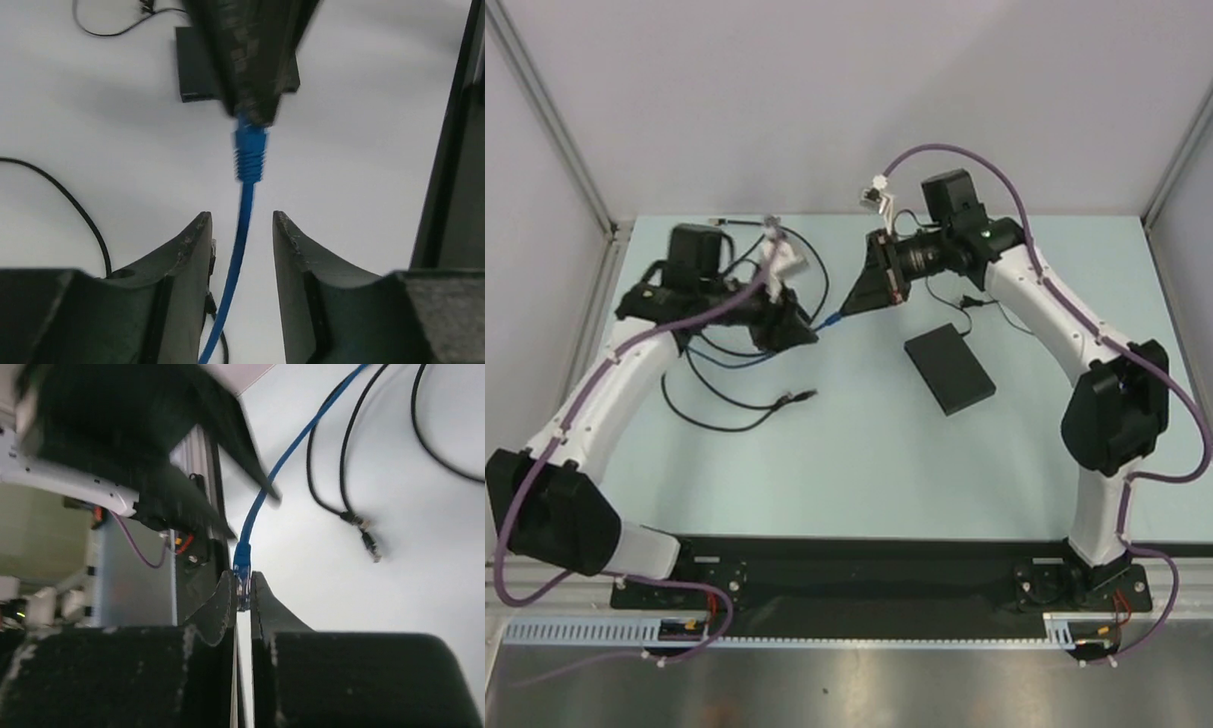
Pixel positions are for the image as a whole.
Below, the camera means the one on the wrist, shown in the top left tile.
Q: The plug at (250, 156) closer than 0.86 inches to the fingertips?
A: No
